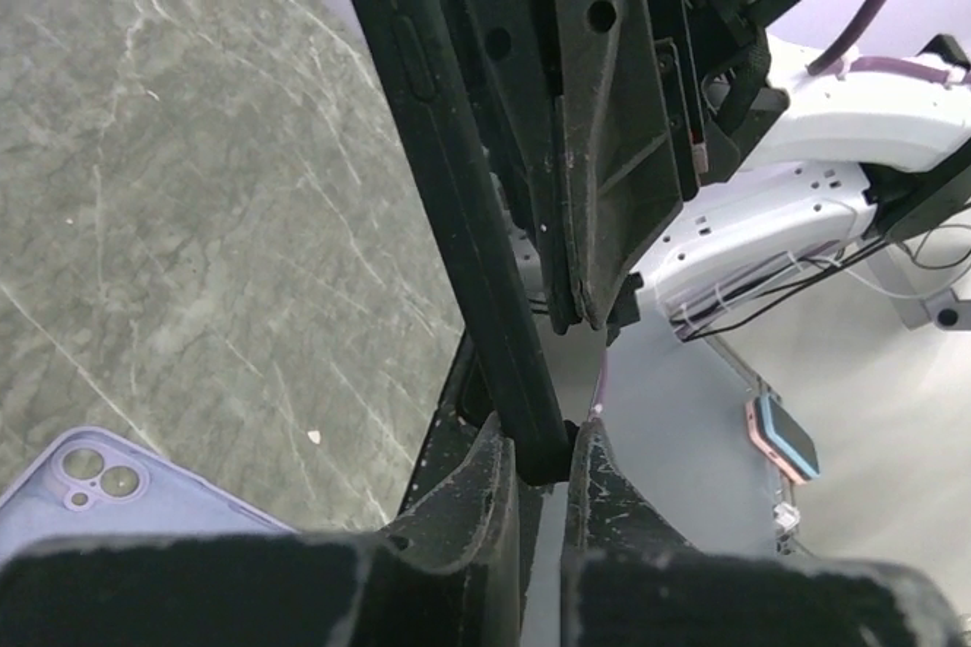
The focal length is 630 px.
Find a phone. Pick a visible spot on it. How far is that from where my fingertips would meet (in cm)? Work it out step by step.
Where the fingertips would meet: at (555, 428), depth ≈ 14.9 cm
Phone: at (781, 441), depth ≈ 89.2 cm
Forward = object depth - fingertip depth = 89.2 - 14.9 = 74.3 cm
Right of the fingertips ≈ 29.1 cm
Down from the fingertips ≈ 10.6 cm
Total distance = √(forward² + right² + down²) = √(74.3² + 29.1² + 10.6²) = 80.5 cm
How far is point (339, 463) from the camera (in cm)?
40.8
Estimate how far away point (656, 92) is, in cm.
18.7
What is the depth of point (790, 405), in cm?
118.8
